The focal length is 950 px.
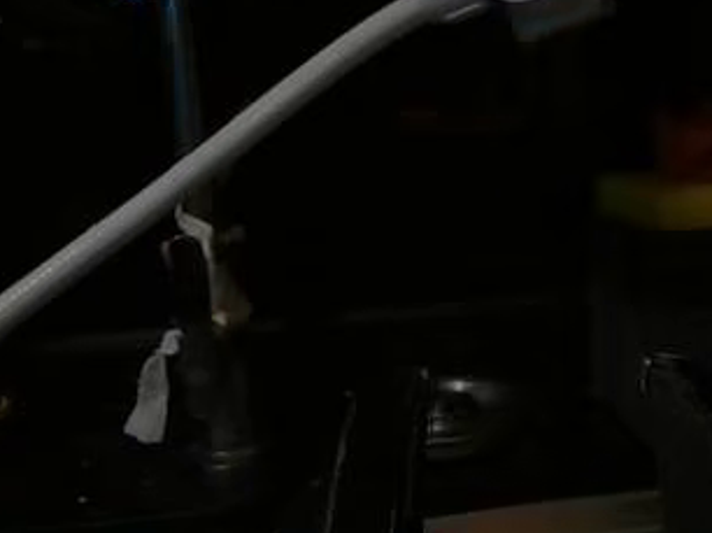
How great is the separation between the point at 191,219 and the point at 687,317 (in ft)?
0.729

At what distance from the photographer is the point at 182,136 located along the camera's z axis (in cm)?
39.5

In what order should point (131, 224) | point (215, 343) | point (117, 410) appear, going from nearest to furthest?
point (131, 224)
point (215, 343)
point (117, 410)

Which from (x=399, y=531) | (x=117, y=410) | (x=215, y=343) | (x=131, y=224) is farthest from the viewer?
(x=117, y=410)

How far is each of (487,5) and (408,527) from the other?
0.780ft

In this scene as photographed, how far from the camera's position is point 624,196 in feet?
1.391

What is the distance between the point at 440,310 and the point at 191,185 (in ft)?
0.681

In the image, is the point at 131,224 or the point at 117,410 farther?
the point at 117,410

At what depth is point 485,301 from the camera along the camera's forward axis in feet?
1.577

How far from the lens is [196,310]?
39.2 centimetres

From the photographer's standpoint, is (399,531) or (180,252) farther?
(180,252)

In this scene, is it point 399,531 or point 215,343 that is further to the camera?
point 215,343

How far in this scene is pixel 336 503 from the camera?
0.080 meters

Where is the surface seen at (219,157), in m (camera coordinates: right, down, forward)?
(-0.042, -0.035, 0.300)

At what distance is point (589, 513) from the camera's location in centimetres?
40.0

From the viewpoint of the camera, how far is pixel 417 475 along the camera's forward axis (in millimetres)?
86

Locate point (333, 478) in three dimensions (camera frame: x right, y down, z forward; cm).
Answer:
(-0.2, 1.9, 8.5)

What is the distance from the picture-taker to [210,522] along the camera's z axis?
0.407m

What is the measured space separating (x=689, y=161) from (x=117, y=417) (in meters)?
0.299

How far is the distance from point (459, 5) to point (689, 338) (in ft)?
0.678

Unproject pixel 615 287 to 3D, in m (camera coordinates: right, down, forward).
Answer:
(0.123, 0.009, 0.435)

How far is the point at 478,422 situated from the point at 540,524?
0.060m

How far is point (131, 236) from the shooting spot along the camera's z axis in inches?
11.93
